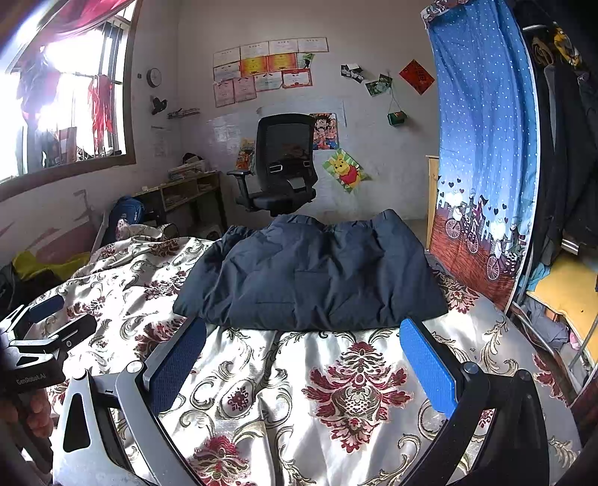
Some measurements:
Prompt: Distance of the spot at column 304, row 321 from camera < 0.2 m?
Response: no

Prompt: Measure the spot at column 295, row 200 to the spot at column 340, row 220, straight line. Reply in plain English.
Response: Best guess: 1.02 m.

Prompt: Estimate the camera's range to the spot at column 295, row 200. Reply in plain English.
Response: The spot at column 295, row 200 sits about 1.39 m away.

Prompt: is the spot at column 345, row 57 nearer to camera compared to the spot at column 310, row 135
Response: no

